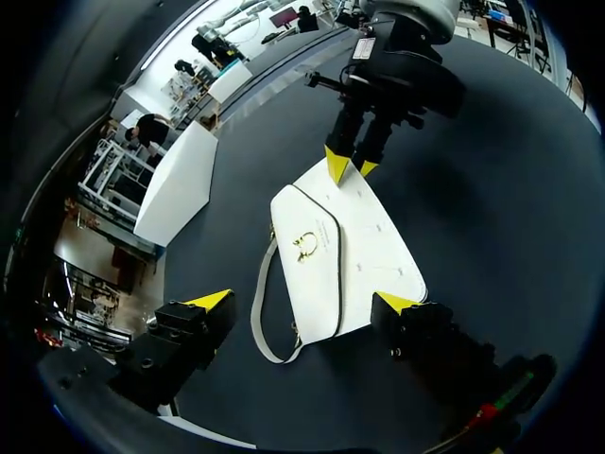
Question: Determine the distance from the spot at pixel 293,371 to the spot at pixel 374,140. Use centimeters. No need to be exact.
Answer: Around 29 cm.

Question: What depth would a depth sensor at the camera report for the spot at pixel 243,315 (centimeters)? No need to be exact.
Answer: Around 29 cm.

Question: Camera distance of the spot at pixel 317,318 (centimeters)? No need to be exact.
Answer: Around 18 cm.

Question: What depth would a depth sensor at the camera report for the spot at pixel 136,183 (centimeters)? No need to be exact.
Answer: Around 266 cm.

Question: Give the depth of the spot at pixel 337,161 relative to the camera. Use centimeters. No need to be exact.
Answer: Around 20 cm.

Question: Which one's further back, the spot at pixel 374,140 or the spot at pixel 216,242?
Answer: The spot at pixel 216,242.

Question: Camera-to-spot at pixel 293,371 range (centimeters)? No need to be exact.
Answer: Around 21 cm.

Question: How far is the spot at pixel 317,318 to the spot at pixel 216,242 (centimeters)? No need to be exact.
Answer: Around 32 cm.

